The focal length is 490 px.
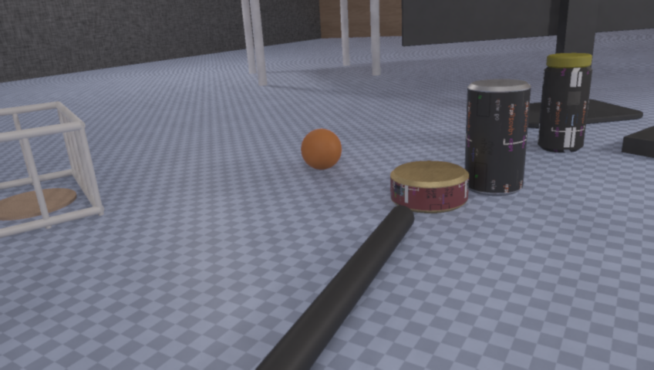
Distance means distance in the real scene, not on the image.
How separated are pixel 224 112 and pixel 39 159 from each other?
42.2 cm

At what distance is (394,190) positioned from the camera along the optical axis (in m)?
0.531

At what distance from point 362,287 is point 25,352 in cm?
23.4

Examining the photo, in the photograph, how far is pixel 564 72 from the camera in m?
0.649

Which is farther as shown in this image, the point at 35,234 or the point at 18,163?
the point at 18,163

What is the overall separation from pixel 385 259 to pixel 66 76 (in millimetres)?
2294

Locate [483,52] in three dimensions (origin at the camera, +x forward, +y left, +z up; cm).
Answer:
(218.2, -69.6, 59.3)

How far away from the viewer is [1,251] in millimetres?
488

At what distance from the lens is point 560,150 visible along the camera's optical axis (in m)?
0.684

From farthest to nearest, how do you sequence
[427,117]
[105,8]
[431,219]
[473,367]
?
[105,8]
[427,117]
[431,219]
[473,367]

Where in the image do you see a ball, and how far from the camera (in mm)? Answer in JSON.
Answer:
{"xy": [321, 149], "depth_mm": 647}

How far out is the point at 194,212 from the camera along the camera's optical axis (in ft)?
1.830

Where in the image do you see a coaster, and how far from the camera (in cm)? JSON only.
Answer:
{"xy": [30, 206], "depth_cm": 59.8}

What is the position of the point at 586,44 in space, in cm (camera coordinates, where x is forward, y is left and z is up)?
(84.5, -44.8, 24.3)

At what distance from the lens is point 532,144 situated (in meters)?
0.738

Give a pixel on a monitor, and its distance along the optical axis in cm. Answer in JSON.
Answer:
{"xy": [529, 22], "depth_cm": 84.5}

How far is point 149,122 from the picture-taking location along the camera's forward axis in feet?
3.565

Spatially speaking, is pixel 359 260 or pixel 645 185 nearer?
pixel 359 260

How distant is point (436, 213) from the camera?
0.513 meters

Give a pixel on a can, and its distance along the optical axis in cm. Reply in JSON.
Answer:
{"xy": [429, 186], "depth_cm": 50.1}

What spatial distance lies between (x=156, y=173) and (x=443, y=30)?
52.1 centimetres
